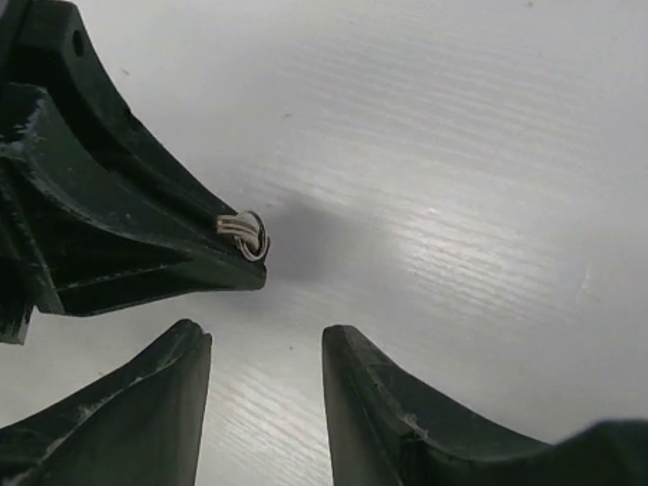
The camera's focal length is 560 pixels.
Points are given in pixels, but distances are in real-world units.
Find the distance between point (535,181) and point (311,9). Roughly is fine.

Roughly 137mm.

At what distance from the camera does point (445,174) appear? Roughly is fine.

248mm or so.

What's the depth to point (217,81)? Roughly is fine.

Estimated at 293mm.

what is distance of point (339,35) to the camera
Roughly is fine.

Point (339,35) sits about 276mm away.

What distance separates point (211,373) from the camera? Roughly is fine.

Its depth is about 264mm.

Point (311,9) is how far from the camera? Roughly is fine.

Depth: 283mm.

What depth would a depth sensor at the camera report for point (187,396)? Roughly is fine.

The camera is 109mm from point (187,396).

